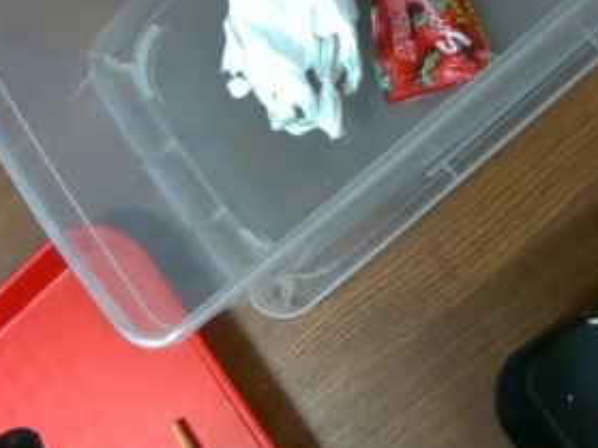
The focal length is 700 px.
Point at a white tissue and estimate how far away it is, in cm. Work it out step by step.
Pixel: (294, 11)
Edges: (229, 15), (355, 23)
Size in pixels = √((355 - 229)² + (23 - 15)²) = 126 px
True size ≈ 6.0 cm
Depth = focal length × true size / size in pixels = 700 × 6.0 / 126 = 33.3 cm
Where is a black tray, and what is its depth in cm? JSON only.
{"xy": [594, 397], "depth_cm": 30.6}
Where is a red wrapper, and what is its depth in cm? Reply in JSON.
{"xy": [434, 50], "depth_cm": 30.2}
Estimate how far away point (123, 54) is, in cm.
37.1
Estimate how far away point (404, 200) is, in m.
0.33
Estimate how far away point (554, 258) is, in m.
0.31
